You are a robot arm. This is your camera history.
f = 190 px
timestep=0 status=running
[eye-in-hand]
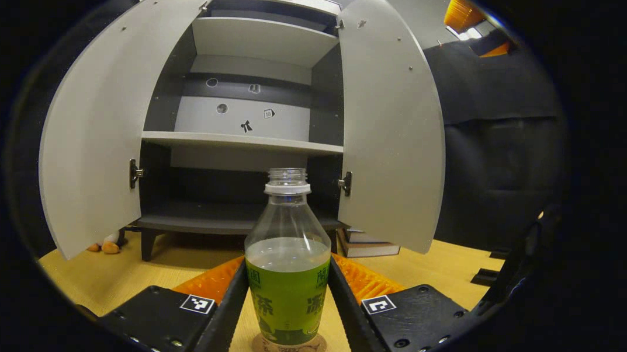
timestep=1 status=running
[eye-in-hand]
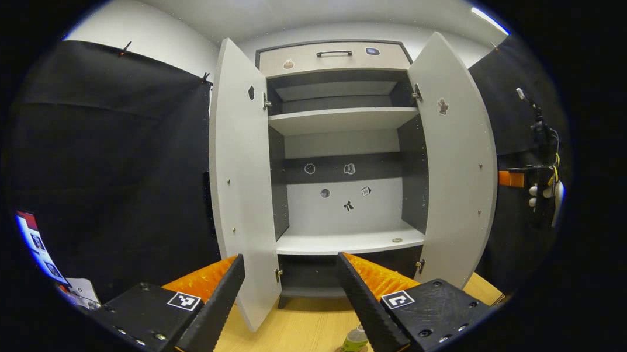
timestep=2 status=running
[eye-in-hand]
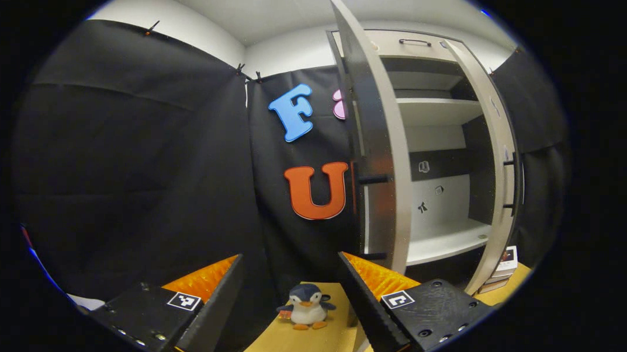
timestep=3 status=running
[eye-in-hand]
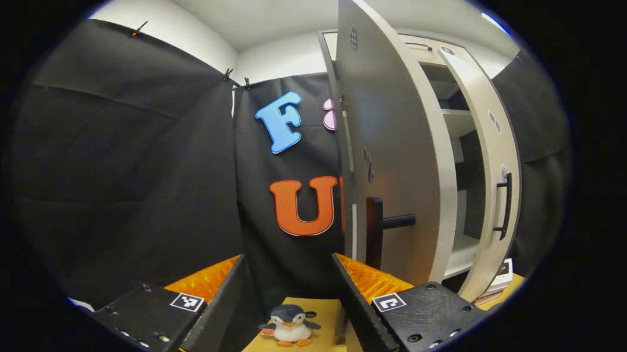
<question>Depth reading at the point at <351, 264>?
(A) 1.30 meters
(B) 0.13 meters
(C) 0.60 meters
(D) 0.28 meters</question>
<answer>(B)</answer>
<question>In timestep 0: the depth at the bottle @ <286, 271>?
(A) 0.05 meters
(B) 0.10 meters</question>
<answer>(B)</answer>
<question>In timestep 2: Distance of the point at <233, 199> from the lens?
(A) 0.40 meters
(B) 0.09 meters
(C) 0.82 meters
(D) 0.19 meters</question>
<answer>(C)</answer>
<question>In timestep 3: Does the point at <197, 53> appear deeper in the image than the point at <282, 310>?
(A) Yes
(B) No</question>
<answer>(A)</answer>
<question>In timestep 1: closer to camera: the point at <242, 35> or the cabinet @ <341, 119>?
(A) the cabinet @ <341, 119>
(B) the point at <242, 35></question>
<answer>(A)</answer>
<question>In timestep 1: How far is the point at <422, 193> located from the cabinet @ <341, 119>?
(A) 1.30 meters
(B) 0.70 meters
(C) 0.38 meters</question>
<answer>(C)</answer>
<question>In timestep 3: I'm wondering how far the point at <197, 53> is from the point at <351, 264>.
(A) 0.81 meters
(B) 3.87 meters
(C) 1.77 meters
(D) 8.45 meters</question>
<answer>(C)</answer>
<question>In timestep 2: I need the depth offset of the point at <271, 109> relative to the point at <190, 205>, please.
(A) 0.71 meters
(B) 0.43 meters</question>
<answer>(B)</answer>
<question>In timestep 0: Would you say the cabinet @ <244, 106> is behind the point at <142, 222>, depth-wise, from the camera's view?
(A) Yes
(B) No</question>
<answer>(A)</answer>
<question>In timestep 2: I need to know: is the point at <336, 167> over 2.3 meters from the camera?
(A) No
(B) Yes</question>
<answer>(A)</answer>
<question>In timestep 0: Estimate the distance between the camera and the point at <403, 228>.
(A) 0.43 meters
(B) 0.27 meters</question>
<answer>(B)</answer>
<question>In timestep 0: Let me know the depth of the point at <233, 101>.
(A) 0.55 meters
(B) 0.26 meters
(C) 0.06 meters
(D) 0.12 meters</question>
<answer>(A)</answer>
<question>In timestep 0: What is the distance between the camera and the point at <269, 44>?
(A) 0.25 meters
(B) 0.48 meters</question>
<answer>(B)</answer>
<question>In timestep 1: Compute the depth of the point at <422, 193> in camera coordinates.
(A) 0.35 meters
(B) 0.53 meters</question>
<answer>(B)</answer>
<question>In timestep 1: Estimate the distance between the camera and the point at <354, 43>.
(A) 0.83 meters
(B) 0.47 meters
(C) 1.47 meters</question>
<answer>(B)</answer>
